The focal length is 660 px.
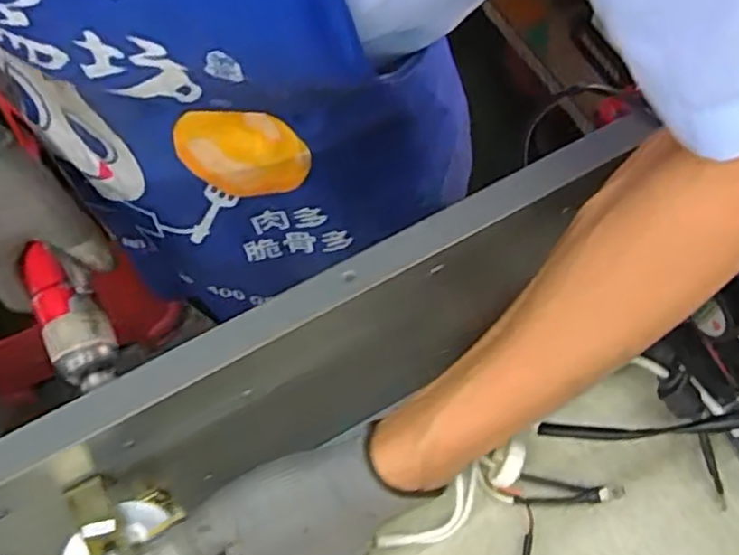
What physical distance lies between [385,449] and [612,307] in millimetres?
134

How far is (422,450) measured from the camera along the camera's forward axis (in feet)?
1.05

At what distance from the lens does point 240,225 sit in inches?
20.56

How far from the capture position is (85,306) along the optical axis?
50.1cm

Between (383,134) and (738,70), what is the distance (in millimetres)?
272

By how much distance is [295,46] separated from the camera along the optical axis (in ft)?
0.92

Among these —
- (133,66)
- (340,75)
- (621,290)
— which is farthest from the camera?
(133,66)

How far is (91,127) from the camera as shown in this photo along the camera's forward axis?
0.46 meters

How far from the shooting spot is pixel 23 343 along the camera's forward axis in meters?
1.26

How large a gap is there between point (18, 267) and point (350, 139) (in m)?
0.25

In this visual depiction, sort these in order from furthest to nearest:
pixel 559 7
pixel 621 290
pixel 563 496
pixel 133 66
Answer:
pixel 559 7 > pixel 563 496 > pixel 133 66 > pixel 621 290

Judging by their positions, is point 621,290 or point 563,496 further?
point 563,496

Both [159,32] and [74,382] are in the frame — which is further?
[74,382]

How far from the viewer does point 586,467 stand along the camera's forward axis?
53.0 centimetres

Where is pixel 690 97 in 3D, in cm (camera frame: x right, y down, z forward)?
(11.4, -6.4, 22.7)

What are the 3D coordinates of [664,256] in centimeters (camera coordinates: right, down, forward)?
(11.8, -0.9, 25.0)

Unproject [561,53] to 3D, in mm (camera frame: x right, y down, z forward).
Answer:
(352, -400, 1197)

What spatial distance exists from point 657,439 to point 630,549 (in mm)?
96

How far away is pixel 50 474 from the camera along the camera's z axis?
386mm

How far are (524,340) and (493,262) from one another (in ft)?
0.68

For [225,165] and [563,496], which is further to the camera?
[563,496]

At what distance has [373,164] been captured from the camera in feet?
1.57

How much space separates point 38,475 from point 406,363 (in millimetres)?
254
